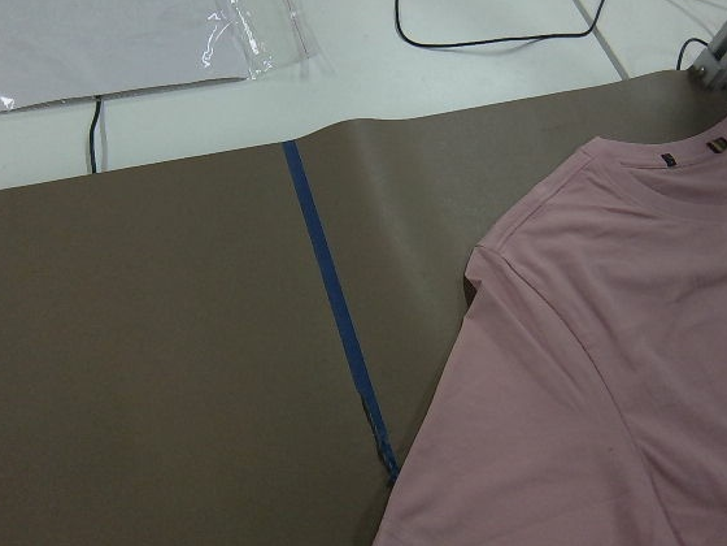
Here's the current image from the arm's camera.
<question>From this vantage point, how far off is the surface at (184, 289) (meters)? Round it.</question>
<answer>0.40 meters</answer>
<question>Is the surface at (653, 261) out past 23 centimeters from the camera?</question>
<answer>yes</answer>
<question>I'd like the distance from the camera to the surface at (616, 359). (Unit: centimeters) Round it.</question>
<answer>40 centimeters</answer>
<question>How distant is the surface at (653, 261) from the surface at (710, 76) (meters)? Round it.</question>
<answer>0.19 meters</answer>
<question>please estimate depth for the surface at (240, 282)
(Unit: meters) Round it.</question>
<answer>0.40 meters</answer>
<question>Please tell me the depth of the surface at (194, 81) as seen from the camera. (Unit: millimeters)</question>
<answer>607 millimeters</answer>
